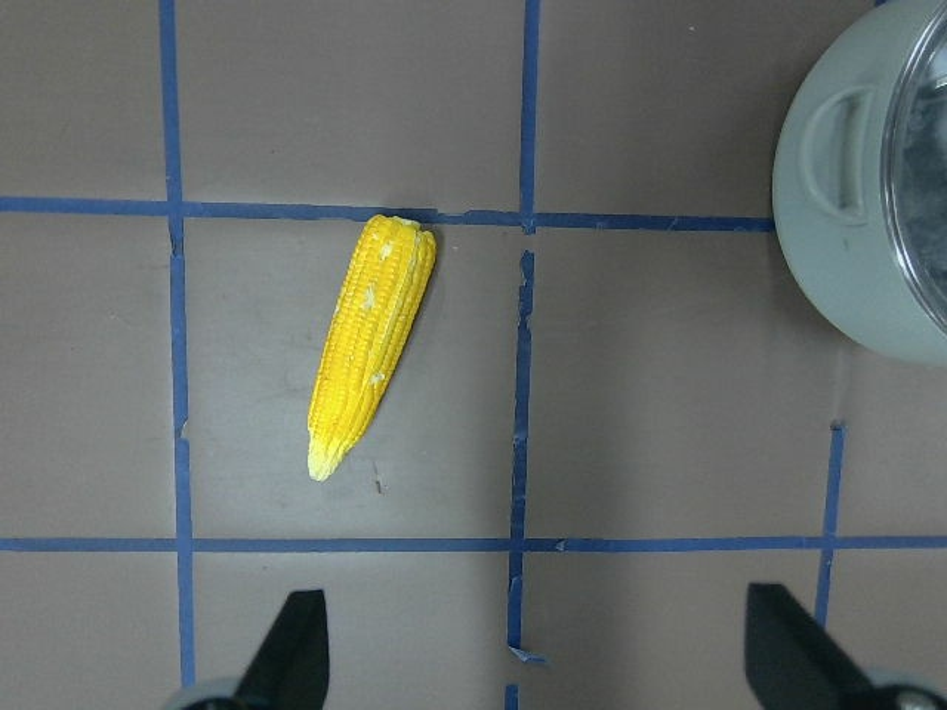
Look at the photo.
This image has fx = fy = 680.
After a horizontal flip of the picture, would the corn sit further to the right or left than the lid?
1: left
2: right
2
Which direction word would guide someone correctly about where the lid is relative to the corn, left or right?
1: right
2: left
1
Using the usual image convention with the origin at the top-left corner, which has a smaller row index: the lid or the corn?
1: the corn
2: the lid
2
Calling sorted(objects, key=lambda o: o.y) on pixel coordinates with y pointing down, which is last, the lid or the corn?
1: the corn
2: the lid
1
